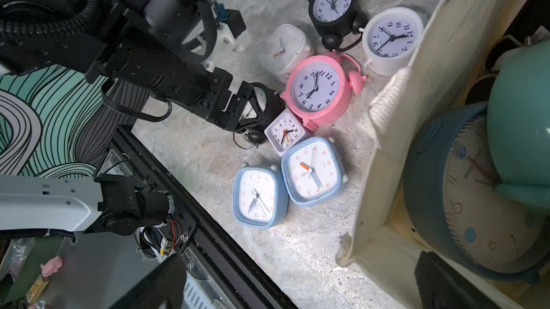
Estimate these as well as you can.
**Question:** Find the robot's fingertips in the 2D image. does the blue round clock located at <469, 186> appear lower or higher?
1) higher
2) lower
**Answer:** 1

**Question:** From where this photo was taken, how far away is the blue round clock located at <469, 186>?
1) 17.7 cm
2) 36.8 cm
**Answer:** 1

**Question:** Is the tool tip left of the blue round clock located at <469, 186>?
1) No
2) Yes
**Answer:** 2

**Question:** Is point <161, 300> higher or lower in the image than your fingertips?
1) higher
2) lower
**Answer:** 2

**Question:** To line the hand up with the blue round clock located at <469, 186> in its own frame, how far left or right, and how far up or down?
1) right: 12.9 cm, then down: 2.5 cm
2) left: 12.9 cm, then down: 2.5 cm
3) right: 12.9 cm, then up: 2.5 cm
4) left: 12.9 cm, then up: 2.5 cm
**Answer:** 1

